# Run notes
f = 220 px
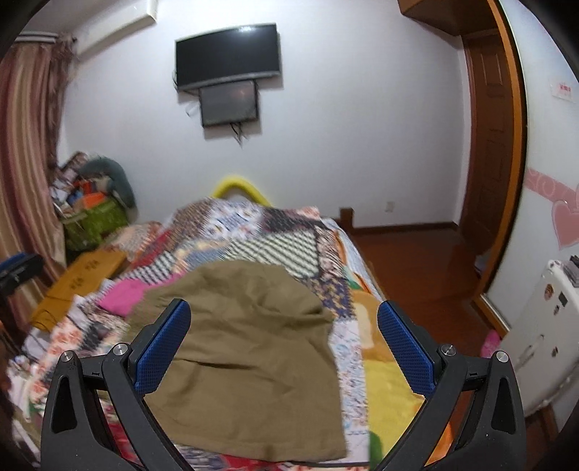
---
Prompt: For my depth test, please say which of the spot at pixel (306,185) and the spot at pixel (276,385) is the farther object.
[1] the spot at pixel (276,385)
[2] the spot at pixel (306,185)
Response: 2

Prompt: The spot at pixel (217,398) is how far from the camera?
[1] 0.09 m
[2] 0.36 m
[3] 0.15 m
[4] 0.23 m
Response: 4

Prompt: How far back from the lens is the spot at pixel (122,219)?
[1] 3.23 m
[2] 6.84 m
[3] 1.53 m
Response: 3

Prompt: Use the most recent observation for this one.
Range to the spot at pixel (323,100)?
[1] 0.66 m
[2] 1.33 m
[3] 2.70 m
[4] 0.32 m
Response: 2

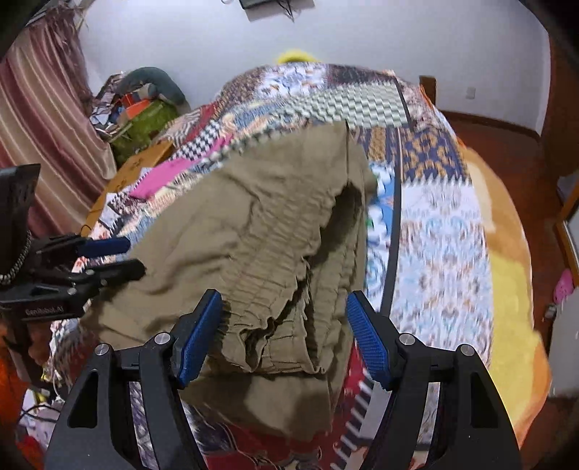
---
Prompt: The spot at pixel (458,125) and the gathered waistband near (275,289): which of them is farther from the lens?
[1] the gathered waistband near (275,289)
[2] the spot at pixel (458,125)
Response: 2

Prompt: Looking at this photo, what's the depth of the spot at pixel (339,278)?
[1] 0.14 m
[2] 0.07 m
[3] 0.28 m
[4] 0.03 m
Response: 1

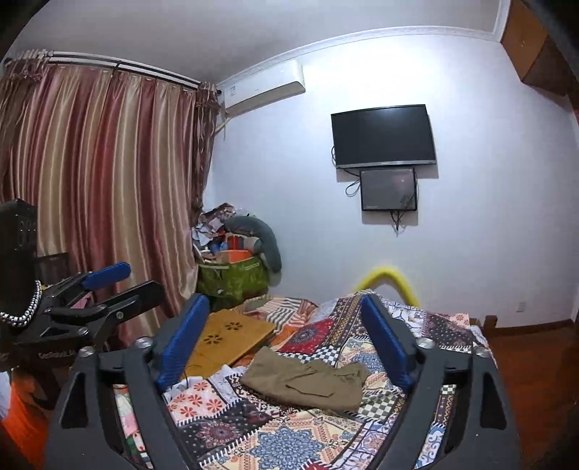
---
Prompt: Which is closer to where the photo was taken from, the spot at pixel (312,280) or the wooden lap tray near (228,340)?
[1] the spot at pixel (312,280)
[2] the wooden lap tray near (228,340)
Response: 2

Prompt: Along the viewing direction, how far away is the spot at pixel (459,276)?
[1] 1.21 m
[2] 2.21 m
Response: 1

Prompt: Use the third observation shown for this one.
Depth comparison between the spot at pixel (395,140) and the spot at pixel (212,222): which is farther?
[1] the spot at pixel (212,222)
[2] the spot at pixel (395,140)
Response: 1

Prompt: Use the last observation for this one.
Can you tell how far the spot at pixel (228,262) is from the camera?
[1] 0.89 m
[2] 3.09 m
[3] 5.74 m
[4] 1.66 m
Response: 4

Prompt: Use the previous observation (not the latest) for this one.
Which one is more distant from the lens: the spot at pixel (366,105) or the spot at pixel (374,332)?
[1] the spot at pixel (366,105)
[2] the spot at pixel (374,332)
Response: 1

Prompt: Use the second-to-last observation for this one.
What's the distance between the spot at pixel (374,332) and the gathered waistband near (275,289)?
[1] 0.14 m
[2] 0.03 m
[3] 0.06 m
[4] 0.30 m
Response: 3

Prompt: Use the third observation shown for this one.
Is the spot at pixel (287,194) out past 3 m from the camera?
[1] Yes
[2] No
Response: 2

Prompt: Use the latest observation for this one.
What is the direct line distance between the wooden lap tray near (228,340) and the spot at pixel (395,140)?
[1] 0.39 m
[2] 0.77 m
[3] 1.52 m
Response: 3

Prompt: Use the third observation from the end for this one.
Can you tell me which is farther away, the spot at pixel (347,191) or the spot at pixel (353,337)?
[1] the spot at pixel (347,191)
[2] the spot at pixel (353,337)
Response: 1

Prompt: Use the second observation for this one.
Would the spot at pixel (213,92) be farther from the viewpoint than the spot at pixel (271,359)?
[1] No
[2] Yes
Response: 2

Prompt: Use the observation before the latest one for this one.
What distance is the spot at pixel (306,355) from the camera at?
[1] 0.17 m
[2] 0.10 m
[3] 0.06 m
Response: 2

